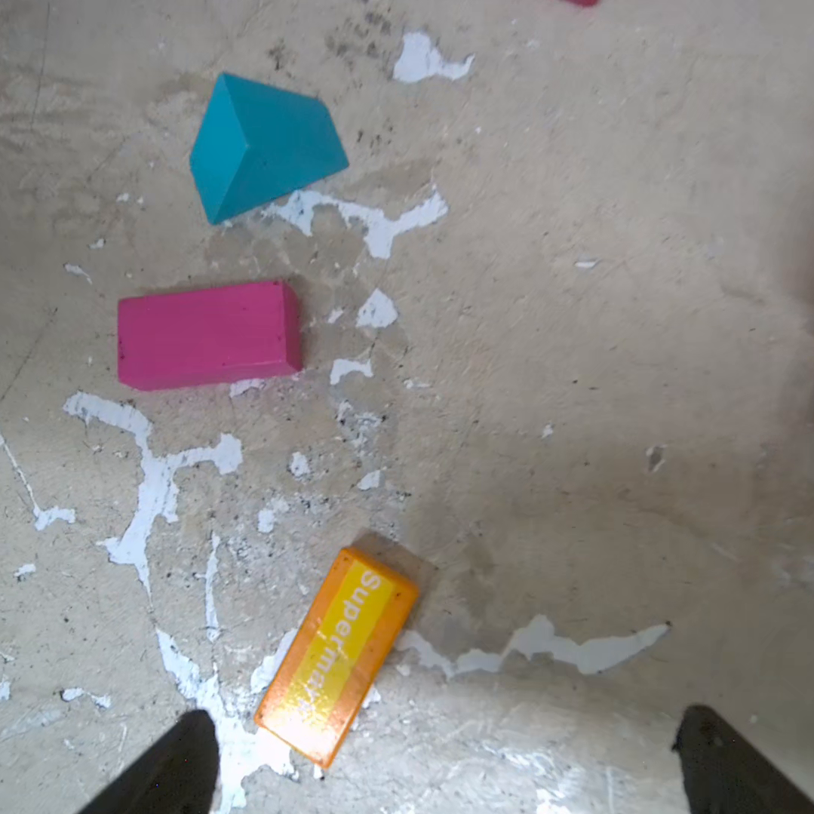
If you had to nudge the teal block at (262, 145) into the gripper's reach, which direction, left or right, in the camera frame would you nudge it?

Right.

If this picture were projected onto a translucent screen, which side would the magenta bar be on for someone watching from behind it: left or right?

Right.

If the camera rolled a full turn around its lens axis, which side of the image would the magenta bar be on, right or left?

Left.

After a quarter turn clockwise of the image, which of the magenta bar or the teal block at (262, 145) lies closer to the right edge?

The teal block.

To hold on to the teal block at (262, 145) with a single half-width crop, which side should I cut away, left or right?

Right.

